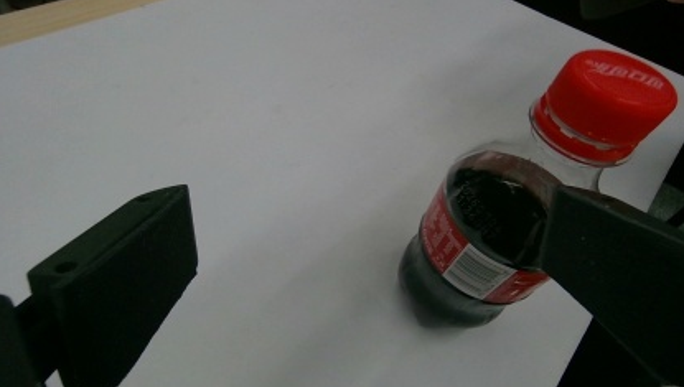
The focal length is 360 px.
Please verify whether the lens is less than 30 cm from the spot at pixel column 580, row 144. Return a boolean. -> true
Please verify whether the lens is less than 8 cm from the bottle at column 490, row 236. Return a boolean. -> false
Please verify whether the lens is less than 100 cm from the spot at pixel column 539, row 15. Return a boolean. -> true
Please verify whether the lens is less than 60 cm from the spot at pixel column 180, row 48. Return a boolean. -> true
